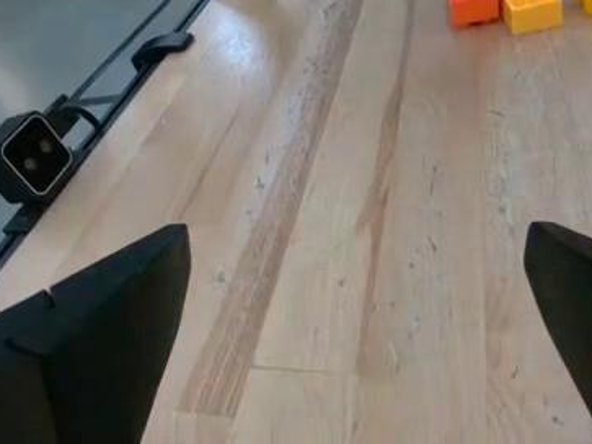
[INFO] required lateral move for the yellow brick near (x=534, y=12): right
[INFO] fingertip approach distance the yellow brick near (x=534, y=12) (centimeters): 26
